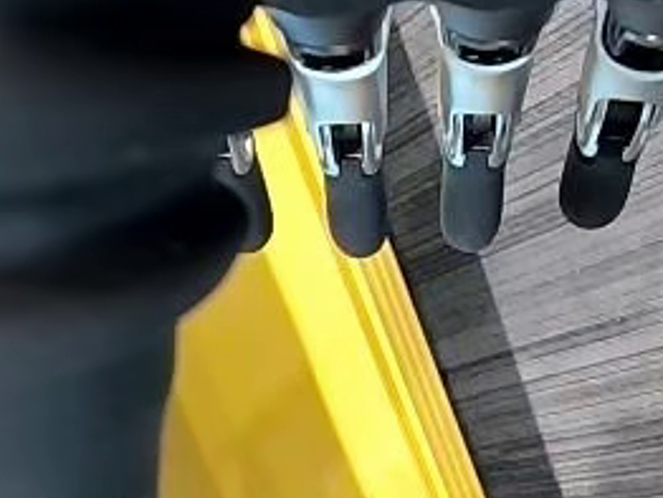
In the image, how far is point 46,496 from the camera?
0.072 meters

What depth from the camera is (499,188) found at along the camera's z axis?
7.05 inches

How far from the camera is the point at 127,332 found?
67 mm

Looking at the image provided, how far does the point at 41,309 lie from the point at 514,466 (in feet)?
2.547

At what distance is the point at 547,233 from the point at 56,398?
673 mm

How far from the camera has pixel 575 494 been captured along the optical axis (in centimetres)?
73.3

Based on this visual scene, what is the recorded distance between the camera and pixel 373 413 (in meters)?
0.613

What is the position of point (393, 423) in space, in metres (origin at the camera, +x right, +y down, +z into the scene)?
(0.047, 0.134, 0.602)

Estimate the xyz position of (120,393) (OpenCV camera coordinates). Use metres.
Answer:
(-0.018, 0.013, 0.070)

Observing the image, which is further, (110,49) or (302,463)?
(302,463)

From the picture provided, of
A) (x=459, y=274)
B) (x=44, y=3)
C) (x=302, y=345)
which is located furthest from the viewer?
(x=459, y=274)

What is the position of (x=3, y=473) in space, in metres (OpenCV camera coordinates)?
(-0.027, 0.019, 0.069)

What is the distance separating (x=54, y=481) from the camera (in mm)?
71

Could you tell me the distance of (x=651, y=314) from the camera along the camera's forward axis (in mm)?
649

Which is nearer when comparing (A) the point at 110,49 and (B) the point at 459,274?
(A) the point at 110,49

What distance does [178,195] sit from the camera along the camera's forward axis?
6.7 centimetres

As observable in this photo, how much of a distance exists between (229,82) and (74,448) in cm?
3.3

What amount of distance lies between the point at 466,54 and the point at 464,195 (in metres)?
0.042

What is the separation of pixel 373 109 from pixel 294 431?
0.569m

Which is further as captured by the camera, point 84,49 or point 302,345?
point 302,345

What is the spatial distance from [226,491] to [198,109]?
771 millimetres

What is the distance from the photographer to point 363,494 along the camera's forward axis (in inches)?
25.36

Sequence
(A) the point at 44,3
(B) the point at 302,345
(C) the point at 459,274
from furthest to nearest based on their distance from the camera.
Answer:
(C) the point at 459,274 > (B) the point at 302,345 > (A) the point at 44,3
